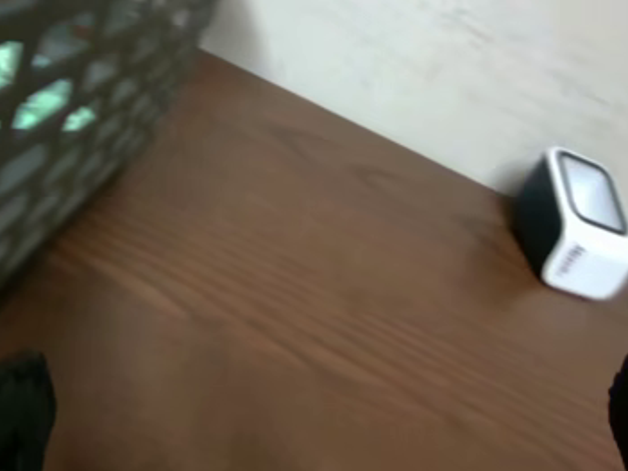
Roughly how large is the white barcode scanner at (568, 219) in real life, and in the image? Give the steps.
Actual size ≈ 13.9 cm
Opposite edges: (543, 157), (600, 298)
Apparent size = sqrt((600 - 543)^2 + (298 - 157)^2) = 152 px
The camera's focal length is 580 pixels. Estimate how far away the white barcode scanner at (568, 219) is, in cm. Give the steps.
Distance from the camera = focal length * actual size / apparent size = 580 * 13.9 / 152 = 53.0 cm
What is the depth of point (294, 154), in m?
0.511
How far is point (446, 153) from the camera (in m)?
0.634
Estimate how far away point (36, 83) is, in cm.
15.6
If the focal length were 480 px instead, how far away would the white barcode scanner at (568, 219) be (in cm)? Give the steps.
Distance from the camera = focal length * actual size / apparent size = 480 * 13.9 / 152 = 43.9 cm
